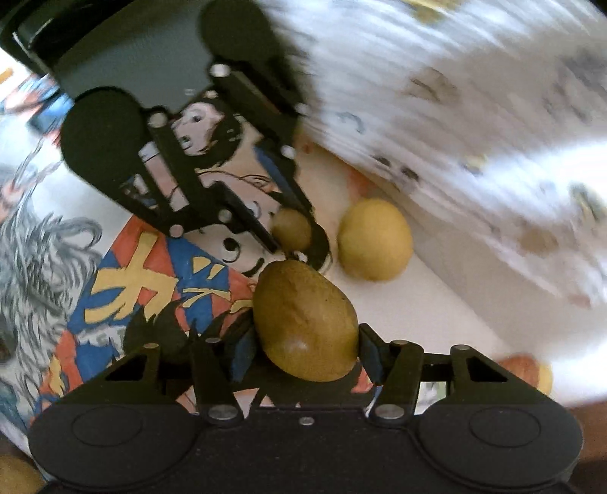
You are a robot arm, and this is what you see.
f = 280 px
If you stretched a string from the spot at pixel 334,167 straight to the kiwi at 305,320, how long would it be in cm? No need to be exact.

About 15 centimeters.

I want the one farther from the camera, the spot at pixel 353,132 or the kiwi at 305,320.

The spot at pixel 353,132.

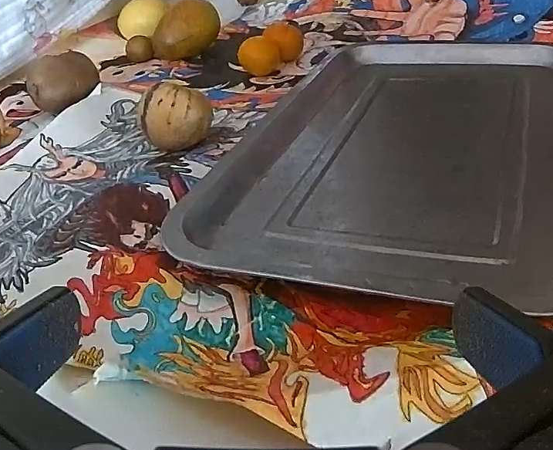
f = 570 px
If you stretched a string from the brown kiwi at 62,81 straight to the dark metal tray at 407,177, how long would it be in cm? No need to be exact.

About 28 centimeters.

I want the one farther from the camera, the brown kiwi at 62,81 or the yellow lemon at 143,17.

The yellow lemon.

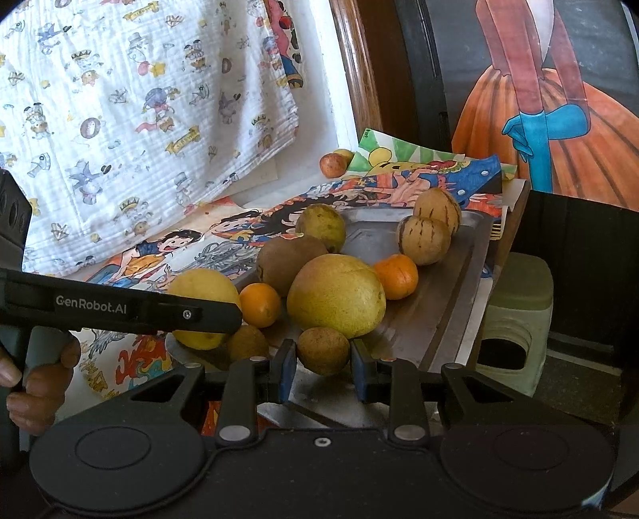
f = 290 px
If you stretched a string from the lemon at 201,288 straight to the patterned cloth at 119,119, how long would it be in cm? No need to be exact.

About 39 centimeters.

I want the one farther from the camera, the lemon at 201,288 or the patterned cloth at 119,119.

The patterned cloth.

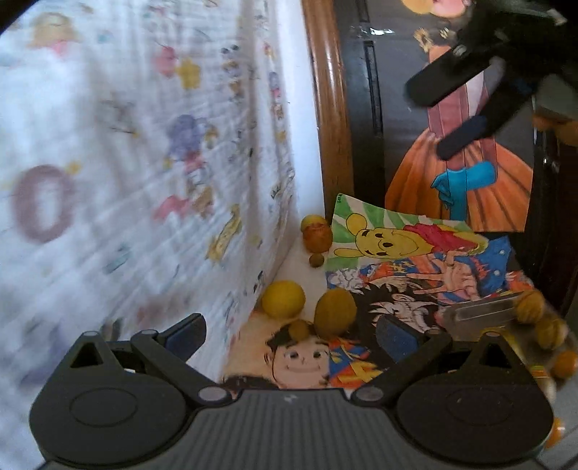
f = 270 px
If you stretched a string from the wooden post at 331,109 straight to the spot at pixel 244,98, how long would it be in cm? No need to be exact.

About 36 centimeters.

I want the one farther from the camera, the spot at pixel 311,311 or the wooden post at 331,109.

The wooden post at 331,109.

